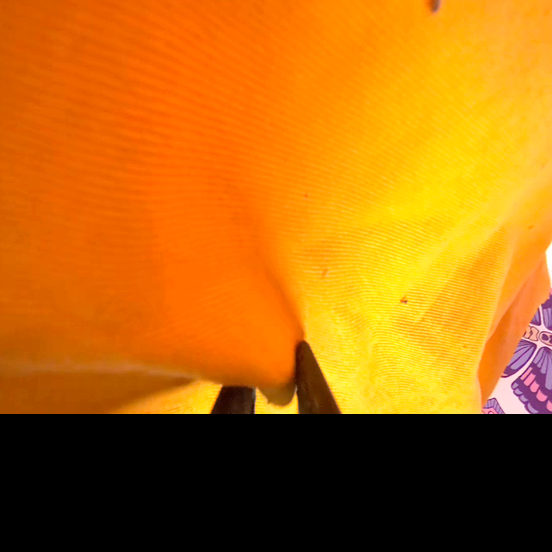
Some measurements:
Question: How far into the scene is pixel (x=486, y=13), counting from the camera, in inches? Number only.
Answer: 2.4

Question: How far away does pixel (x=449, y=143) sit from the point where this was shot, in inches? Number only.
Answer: 2.9

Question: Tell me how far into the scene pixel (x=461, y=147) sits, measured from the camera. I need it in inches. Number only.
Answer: 3.0

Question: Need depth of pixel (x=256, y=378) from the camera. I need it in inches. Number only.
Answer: 3.1

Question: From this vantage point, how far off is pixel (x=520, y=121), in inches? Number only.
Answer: 3.3

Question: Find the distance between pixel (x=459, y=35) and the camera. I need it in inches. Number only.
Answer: 2.4

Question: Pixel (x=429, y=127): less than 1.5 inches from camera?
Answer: No

